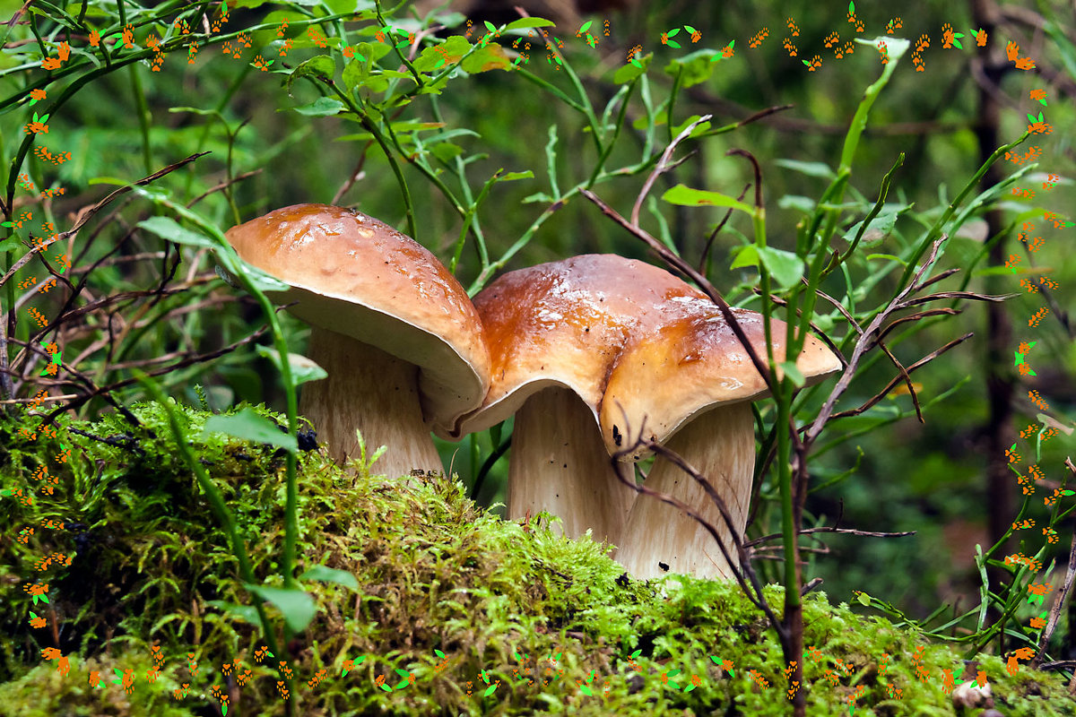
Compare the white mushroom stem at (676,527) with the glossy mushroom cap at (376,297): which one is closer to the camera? The glossy mushroom cap
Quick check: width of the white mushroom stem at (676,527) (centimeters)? 4.4 cm
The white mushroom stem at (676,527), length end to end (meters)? 0.082 m
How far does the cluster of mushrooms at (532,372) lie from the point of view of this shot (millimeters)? 348 mm
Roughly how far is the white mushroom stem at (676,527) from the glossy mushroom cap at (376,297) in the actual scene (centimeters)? 15.4 cm
